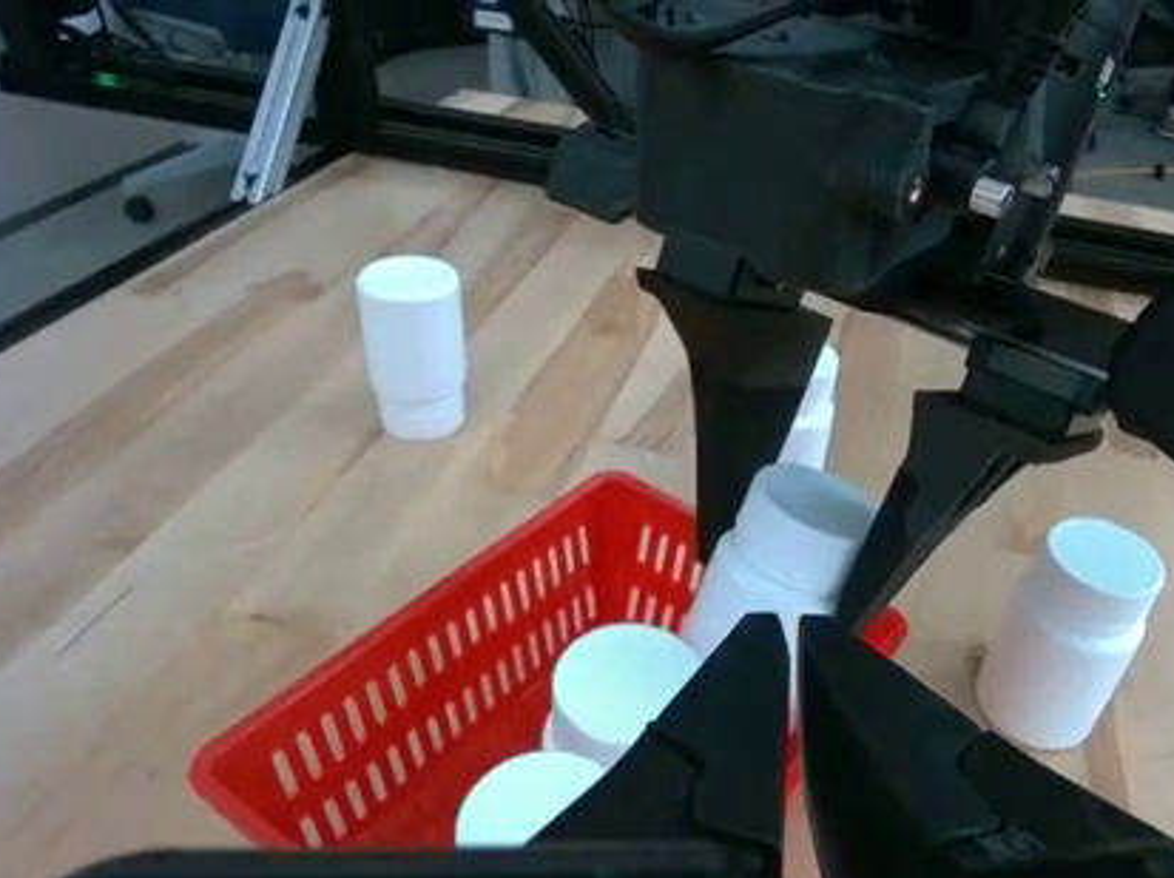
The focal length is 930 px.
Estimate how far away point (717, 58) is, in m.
0.147
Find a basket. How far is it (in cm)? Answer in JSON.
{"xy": [345, 768], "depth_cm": 24.2}
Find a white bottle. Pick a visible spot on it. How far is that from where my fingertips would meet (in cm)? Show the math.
Where the fingertips would meet: at (816, 662), depth: about 10.9 cm
White bottle: at (1078, 609), depth: about 27.1 cm
Forward = object depth - fingertip depth = 27.1 - 10.9 = 16.2 cm
Right of the fingertips: about 9.3 cm
Down from the fingertips: about 1.2 cm
Straight-line distance = sqrt(forward^2 + right^2 + down^2) = sqrt(16.2^2 + 9.3^2 + 1.2^2) = 18.7 cm
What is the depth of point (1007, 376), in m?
0.190
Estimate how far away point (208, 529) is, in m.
0.347
